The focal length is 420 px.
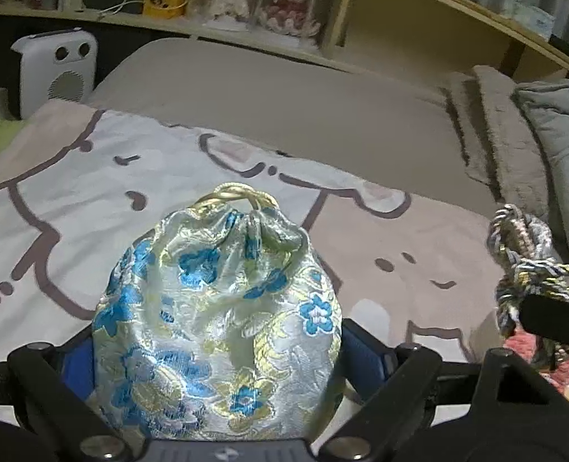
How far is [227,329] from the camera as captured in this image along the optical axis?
4.83 inches

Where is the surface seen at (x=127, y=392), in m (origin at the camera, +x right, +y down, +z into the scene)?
(-0.043, 0.046, 0.105)

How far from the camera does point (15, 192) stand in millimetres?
343

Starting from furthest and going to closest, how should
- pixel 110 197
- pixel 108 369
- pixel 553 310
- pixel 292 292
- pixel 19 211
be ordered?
pixel 110 197, pixel 19 211, pixel 553 310, pixel 292 292, pixel 108 369

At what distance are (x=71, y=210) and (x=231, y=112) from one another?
351 millimetres

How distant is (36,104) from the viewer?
805mm

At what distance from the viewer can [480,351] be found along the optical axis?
0.376m

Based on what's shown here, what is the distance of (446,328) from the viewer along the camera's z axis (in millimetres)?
400

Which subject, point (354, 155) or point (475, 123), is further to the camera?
point (475, 123)

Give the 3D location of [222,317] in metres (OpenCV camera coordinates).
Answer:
(-0.019, 0.027, 0.125)

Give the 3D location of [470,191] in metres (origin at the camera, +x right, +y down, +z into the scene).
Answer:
(0.353, -0.073, 0.732)

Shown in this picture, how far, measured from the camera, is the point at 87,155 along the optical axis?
422mm

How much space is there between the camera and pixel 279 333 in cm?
12.1

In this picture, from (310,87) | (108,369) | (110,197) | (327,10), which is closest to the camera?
(108,369)

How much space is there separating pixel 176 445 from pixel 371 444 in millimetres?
33

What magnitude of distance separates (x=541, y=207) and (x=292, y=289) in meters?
0.785

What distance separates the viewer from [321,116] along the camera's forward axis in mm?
742

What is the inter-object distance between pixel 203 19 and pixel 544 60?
1022 mm

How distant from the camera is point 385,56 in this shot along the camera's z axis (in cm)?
119.0

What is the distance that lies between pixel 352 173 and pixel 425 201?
0.381 feet

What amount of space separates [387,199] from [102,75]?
809mm

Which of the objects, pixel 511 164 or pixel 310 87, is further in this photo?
pixel 310 87

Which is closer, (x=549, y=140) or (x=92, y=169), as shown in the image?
(x=92, y=169)
